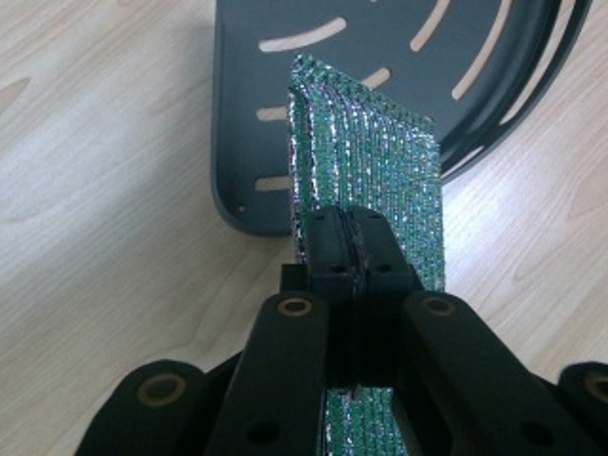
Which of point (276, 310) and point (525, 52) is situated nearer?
point (276, 310)

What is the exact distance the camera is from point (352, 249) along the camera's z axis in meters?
0.096

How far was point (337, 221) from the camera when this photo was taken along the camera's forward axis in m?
0.112

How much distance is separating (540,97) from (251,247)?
183 mm

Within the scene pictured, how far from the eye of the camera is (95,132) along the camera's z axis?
0.224m

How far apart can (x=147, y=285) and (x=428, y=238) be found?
150mm

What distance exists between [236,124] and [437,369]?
0.660ft

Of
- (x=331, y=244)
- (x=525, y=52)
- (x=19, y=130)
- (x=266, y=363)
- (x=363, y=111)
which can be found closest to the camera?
(x=266, y=363)

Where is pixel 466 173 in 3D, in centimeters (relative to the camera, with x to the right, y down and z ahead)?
(10.4, -3.4, 26.3)

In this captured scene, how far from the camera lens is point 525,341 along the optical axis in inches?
10.50

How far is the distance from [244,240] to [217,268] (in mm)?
22

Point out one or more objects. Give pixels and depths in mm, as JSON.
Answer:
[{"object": "slotted tray", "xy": [236, 133], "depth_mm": 236}]

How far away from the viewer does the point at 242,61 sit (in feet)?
0.780

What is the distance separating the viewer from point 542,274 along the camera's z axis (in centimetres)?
27.0

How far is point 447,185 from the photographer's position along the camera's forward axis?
260 mm

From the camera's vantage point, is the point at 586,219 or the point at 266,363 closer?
the point at 266,363

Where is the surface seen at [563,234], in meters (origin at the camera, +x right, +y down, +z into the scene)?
(0.174, 0.005, 0.274)

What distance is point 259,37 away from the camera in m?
0.240
